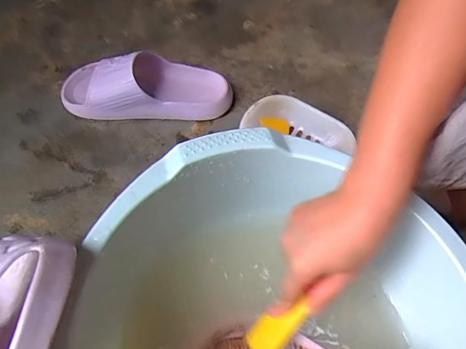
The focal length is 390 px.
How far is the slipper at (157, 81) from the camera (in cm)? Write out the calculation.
Opposite edges: (61, 88), (232, 90)
Real size across the view ≈ 26.3 cm
Apparent size = √((232 - 61)² + (90 - 88)²) = 171 px
Depth = focal length × real size / apparent size = 390 × 26.3 / 171 = 60.0 cm
